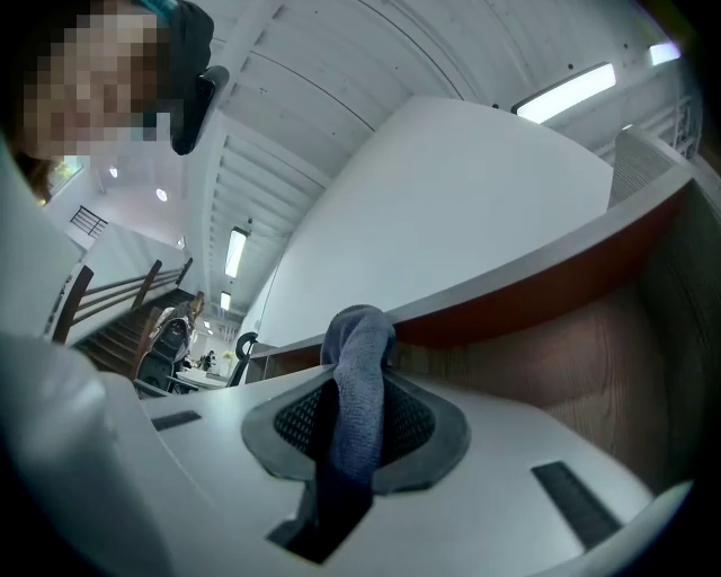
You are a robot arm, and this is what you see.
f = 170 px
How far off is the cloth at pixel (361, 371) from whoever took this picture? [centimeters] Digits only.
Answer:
8.5
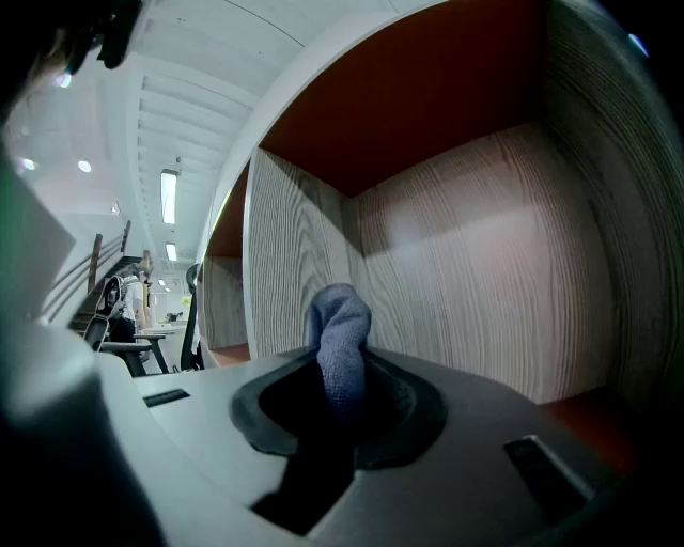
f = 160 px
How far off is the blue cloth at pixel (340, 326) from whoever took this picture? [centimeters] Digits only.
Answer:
9.1
